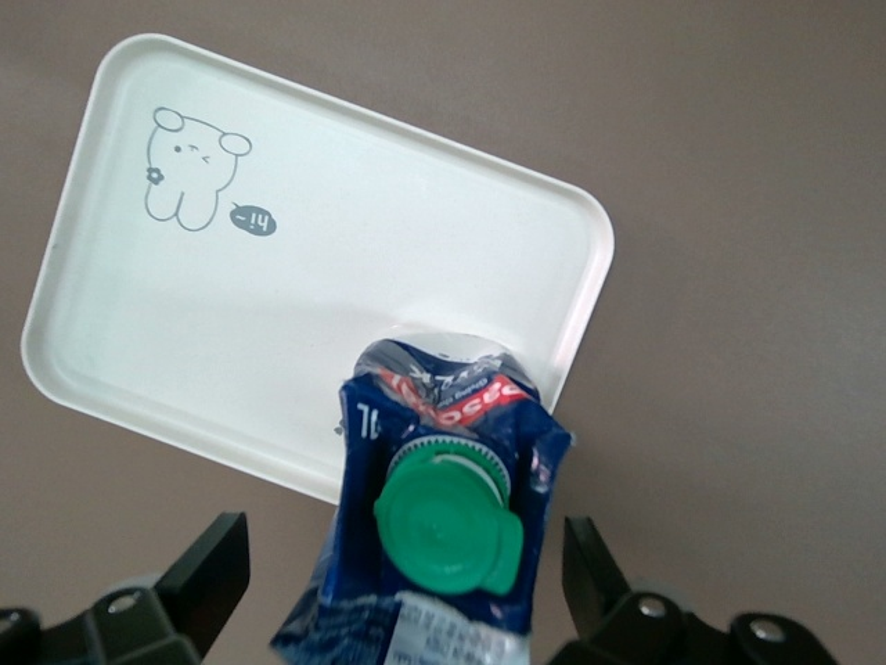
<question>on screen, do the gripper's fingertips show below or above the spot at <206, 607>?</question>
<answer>above</answer>
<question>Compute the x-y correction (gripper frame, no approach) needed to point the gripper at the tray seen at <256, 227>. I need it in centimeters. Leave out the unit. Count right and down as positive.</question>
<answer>-9.8, -10.4</answer>
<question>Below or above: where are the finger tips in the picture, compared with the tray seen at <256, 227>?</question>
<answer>below</answer>
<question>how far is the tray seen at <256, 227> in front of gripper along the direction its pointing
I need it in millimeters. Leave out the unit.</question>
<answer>162</answer>
